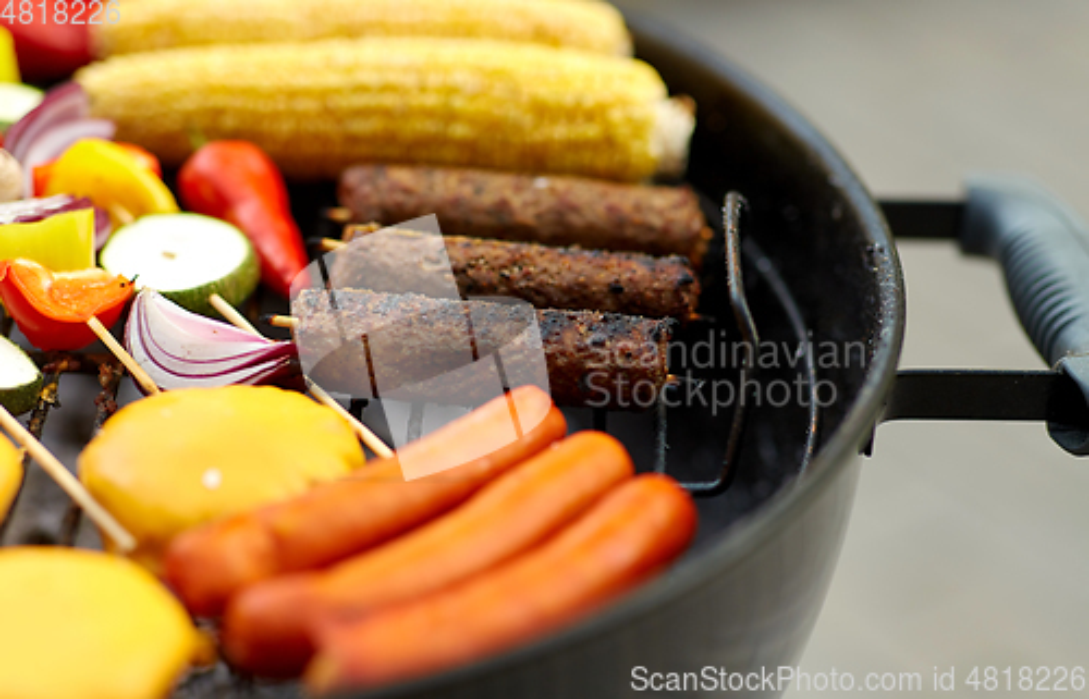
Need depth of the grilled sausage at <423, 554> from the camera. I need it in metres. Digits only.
0.287
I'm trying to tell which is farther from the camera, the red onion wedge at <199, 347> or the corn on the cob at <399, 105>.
corn on the cob
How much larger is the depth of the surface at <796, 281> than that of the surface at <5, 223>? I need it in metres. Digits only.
0.061
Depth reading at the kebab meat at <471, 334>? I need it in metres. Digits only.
0.351
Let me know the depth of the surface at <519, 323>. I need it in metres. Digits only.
0.353
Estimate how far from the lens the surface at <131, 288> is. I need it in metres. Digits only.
0.366
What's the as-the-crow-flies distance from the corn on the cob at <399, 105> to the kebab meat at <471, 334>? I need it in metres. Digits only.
0.116
